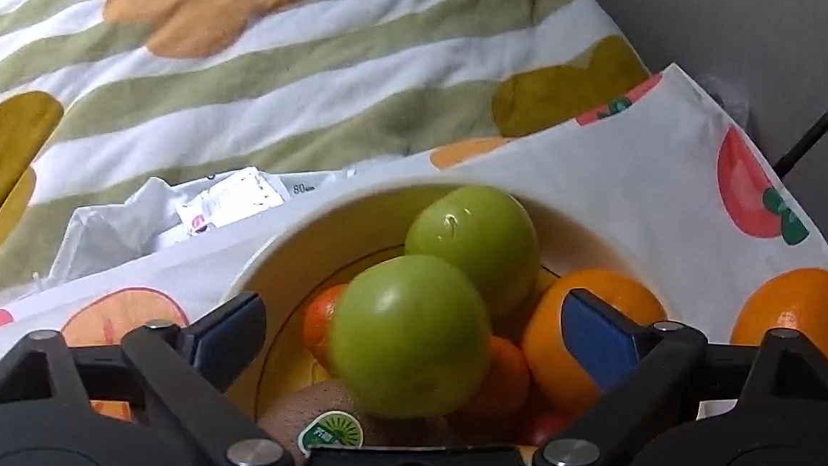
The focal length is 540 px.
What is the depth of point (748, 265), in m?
0.26
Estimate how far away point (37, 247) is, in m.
0.39
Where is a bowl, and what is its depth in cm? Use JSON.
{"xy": [309, 231], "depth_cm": 21.3}
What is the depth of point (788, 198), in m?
0.24
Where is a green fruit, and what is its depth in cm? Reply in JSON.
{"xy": [410, 335], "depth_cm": 14.9}
